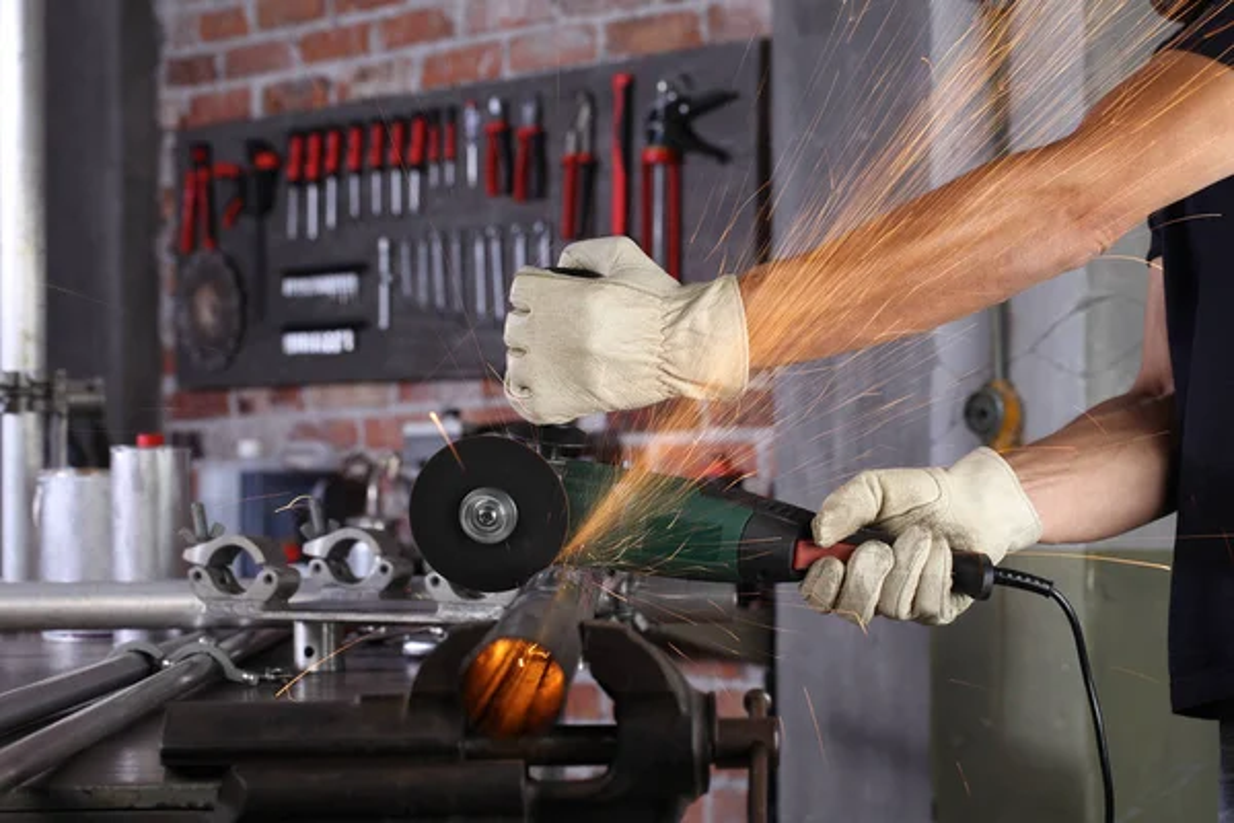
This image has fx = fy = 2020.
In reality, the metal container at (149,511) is 8 centimeters wide.
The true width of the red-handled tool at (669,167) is 11 centimeters.
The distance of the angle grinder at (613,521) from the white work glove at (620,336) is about 14 centimeters.
